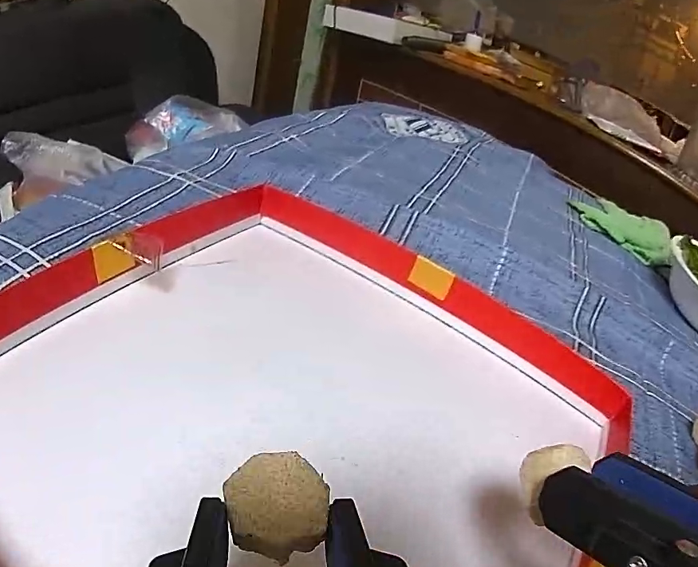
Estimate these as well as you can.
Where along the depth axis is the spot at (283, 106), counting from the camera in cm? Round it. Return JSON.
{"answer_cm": 145}
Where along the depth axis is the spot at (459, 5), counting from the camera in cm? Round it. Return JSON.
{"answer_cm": 105}
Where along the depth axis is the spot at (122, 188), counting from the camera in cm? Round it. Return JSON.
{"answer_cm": 33}
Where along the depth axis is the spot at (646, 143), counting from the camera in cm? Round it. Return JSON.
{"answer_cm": 79}
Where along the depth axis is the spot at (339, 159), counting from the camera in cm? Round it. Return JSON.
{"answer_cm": 47}
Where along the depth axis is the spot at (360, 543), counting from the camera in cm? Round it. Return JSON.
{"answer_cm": 9}
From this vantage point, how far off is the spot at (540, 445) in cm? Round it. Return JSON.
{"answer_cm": 22}
